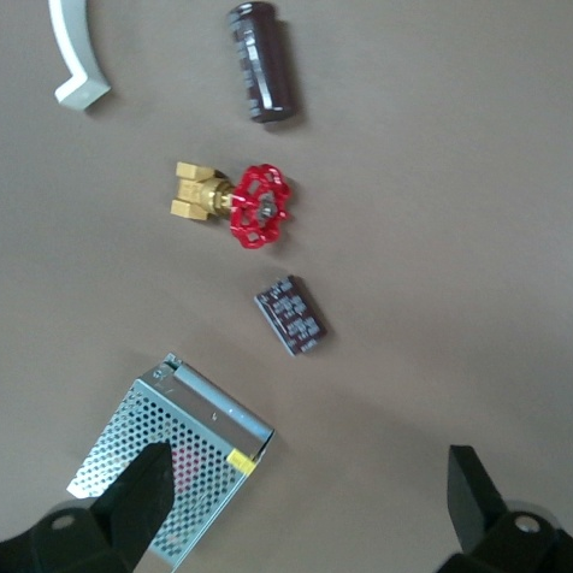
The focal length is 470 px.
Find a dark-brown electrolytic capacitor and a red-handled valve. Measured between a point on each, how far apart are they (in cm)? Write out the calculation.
Dark-brown electrolytic capacitor: at (254, 24), depth ≈ 26.6 cm
Red-handled valve: at (259, 198), depth ≈ 27.0 cm
Difference in the image plane ≈ 9.9 cm
Depth difference = 27.0 - 26.6 = 0.4 cm
Straight-line distance = √(difference in the image plane² + depth difference²) = √(9.9² + 0.4²) = 9.9 cm
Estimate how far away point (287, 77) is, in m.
0.294
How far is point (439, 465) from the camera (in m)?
0.331
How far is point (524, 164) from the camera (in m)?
0.285
